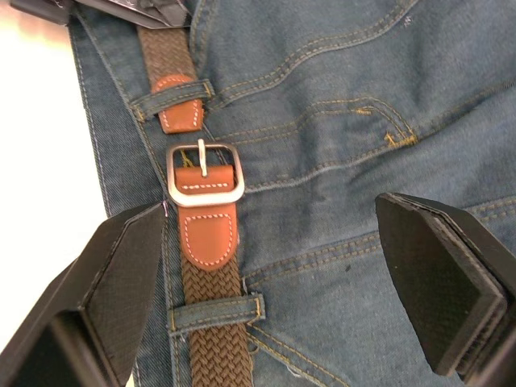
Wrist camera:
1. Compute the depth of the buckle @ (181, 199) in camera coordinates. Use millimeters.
about 156 mm
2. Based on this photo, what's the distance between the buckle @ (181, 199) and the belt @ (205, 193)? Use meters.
about 0.013 m
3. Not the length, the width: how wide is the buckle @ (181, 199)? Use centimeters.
about 3.8 cm
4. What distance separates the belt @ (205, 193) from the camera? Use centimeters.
about 16.3 cm
